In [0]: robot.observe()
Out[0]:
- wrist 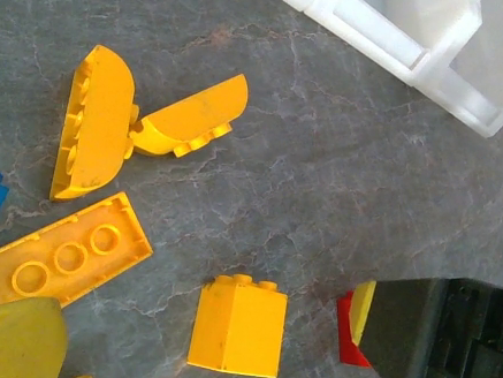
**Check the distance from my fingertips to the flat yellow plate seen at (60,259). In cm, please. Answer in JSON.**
{"estimate_cm": 12.7}

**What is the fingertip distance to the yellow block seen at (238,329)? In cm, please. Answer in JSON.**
{"estimate_cm": 12.2}

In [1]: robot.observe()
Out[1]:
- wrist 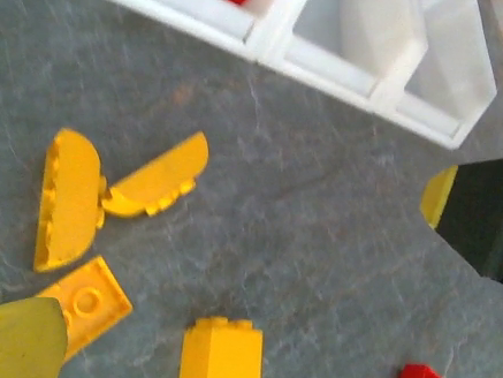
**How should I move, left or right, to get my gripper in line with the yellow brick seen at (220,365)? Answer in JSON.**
{"estimate": "left"}

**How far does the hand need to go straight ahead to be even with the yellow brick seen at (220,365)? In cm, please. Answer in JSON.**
{"estimate_cm": 8.6}

